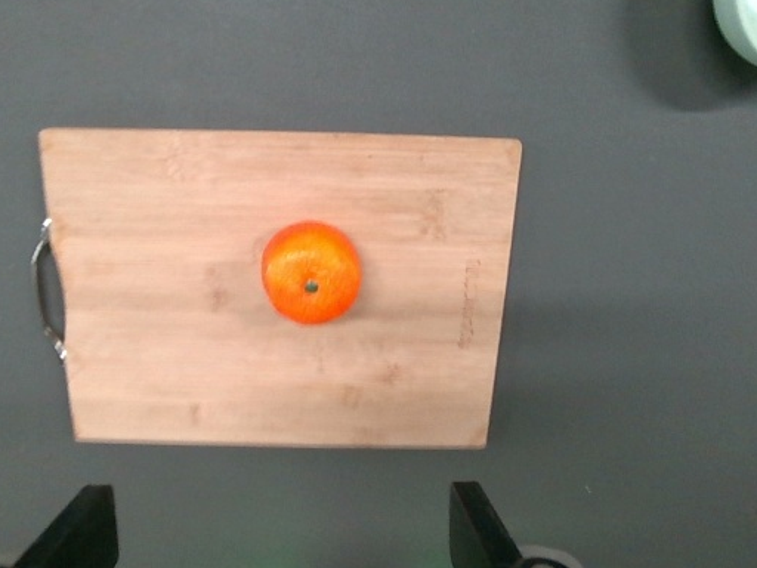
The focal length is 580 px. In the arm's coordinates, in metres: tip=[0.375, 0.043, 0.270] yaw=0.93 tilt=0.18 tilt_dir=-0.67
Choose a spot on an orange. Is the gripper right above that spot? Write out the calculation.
Orange: at (312, 272)
Where the gripper would land: (305, 311)
Offset right in the image ≈ 0.005 m
Offset up in the image ≈ 0.025 m
Image right, in the arm's axes = (cos(yaw), sin(yaw)) = (cos(0.93), sin(0.93)) = (0.598, 0.802)
Image up, in the arm's axes = (-sin(yaw), cos(yaw)) = (-0.802, 0.598)
Move = offset right · image right + offset up · image up = 0.005 · (0.598, 0.802) + 0.025 · (-0.802, 0.598) = (-0.017, 0.019) m
New position = tip + move = (0.375, 0.043) + (-0.017, 0.019) = (0.358, 0.062) m
Length of the move = √((-0.017)² + 0.019²) = 0.025 m
Lined up (within 0.02 m)? 0.025 ≥ 0.02, so no
